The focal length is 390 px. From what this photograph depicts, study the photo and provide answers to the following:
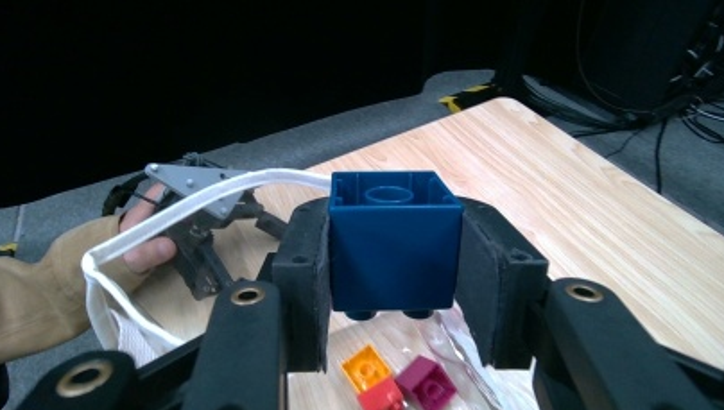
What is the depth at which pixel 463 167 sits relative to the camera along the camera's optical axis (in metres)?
0.51

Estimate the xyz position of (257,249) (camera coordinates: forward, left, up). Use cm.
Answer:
(44.0, 11.9, -5.1)

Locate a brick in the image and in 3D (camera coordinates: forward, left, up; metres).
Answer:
[393, 237], at (0.090, -0.007, -0.007)

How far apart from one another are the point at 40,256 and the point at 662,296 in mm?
1596

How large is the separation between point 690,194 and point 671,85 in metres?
0.42

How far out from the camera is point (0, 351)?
0.36 metres

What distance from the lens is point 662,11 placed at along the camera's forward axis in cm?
127.0

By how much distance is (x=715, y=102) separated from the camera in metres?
1.60

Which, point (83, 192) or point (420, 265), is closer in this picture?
point (420, 265)

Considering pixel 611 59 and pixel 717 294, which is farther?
pixel 611 59

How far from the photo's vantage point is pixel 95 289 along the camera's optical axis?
205mm

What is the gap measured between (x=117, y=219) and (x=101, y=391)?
370mm

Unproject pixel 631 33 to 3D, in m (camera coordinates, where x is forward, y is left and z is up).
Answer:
(1.358, -0.945, 0.604)

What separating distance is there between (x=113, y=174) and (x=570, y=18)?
1.76 m

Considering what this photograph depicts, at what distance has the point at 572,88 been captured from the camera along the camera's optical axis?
161.6 cm

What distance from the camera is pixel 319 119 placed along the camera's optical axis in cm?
153.3

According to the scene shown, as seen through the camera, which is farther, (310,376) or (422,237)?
(310,376)

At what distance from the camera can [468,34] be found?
1.57m
